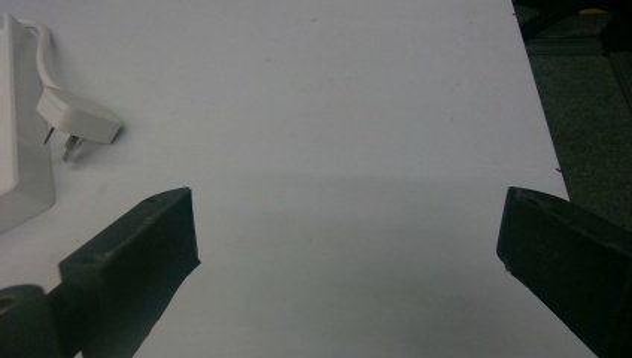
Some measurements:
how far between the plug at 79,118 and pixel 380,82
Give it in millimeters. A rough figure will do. Looks like 181mm.
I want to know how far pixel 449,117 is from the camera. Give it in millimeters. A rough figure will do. About 181mm from the camera.
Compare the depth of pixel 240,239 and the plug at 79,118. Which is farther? The plug at 79,118 is further.
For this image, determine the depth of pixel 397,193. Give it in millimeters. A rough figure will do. Roughly 163mm.
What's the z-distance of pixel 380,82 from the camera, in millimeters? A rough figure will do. Around 202mm.
